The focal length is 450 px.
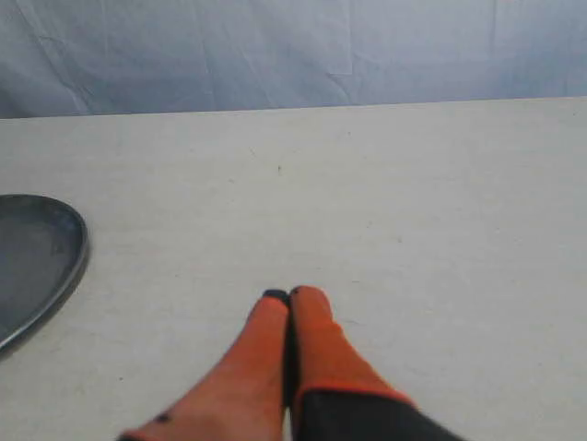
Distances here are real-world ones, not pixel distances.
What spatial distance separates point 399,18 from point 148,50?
418 mm

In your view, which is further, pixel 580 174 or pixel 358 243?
pixel 580 174

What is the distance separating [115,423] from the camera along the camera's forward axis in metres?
0.30

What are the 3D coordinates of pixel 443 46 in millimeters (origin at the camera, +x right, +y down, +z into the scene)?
(235, -272, 705)

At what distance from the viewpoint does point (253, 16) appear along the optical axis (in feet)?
2.31

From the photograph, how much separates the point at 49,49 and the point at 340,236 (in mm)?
676

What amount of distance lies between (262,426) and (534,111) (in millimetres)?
665

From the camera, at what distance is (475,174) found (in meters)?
0.50

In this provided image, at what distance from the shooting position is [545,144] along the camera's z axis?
0.54 meters

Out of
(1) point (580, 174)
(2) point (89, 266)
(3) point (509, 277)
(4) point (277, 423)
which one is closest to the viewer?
(4) point (277, 423)

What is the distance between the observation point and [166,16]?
725 mm

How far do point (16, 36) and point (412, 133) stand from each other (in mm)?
701

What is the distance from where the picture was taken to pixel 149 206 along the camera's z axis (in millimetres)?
494

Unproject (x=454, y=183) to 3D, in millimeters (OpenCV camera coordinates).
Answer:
(172, -40, 487)

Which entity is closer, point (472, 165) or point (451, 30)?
point (472, 165)

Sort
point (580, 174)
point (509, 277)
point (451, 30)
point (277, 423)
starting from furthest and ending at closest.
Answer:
point (451, 30)
point (580, 174)
point (509, 277)
point (277, 423)

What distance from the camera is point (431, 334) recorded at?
0.34 metres

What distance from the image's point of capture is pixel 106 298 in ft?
1.27

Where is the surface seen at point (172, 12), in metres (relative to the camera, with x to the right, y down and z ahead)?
(-0.194, -0.334, 0.720)

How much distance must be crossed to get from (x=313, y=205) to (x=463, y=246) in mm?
150

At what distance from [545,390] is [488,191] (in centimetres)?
22.6

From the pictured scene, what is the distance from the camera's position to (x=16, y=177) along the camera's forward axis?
0.57 metres

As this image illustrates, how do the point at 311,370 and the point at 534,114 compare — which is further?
the point at 534,114
